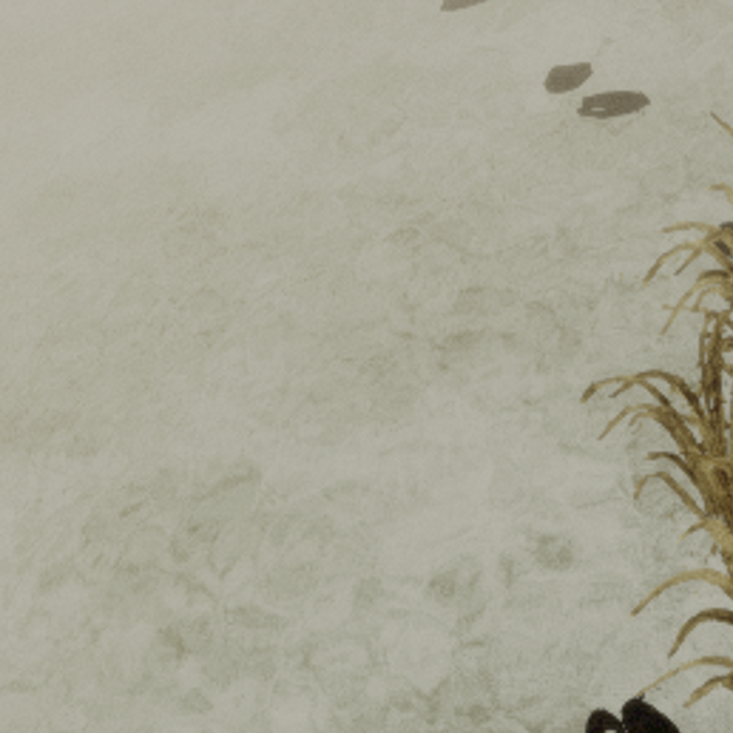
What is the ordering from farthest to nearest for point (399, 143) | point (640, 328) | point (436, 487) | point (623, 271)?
point (399, 143) > point (623, 271) > point (640, 328) > point (436, 487)

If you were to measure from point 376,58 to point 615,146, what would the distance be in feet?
11.0

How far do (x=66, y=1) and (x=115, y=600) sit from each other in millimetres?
12302

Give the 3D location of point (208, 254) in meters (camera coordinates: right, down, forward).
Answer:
(-1.47, -1.02, 8.21)

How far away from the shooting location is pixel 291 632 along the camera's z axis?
517 cm

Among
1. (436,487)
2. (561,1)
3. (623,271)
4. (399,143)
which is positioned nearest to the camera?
(436,487)

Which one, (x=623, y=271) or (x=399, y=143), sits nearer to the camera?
(x=623, y=271)

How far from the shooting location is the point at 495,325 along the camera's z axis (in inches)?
260

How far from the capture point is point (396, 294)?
7.11 metres

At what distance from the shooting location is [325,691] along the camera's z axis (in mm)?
4855

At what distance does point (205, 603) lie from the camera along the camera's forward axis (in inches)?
214

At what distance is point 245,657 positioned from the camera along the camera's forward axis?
5112 millimetres

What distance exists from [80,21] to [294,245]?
821 centimetres

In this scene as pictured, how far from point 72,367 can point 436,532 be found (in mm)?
3697

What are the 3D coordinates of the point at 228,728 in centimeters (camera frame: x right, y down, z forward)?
(-76, 197, 481)

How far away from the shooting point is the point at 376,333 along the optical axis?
6.84 metres

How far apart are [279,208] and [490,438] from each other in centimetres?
354

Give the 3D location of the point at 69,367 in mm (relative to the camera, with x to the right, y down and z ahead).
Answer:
(-2575, 11, 7527)

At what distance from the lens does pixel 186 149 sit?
9793 mm

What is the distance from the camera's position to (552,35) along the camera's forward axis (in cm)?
926

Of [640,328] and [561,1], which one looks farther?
[561,1]

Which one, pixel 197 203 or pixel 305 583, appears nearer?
pixel 305 583

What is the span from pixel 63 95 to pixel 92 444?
699 centimetres
